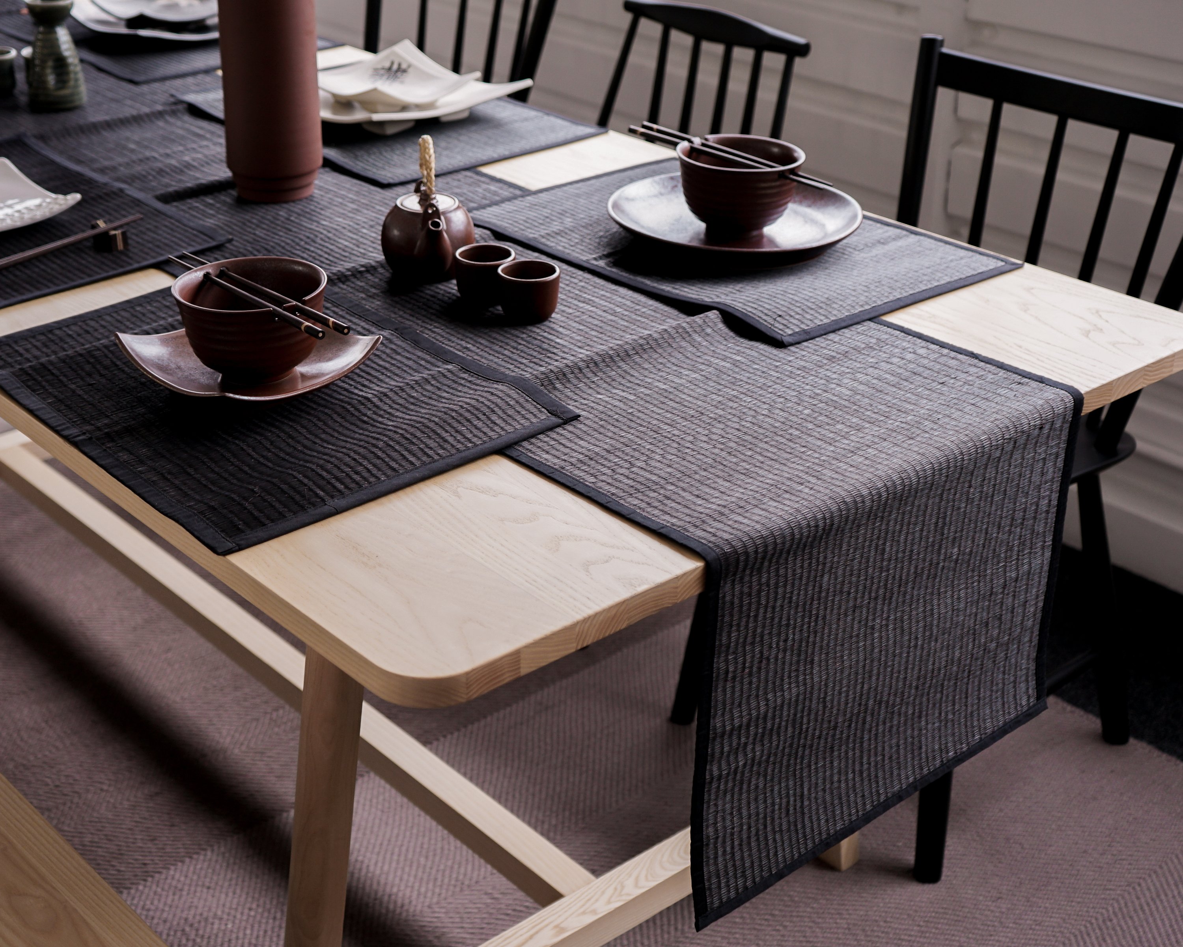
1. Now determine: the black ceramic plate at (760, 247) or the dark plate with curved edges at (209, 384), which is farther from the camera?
The black ceramic plate
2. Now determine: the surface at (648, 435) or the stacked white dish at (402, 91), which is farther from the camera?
The stacked white dish at (402, 91)
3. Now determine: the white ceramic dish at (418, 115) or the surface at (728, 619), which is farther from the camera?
The white ceramic dish at (418, 115)
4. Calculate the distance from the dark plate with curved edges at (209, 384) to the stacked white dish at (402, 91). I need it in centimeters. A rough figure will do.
73 cm
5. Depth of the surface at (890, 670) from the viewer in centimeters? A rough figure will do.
152 cm
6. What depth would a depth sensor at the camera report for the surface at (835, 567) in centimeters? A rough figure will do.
142 cm
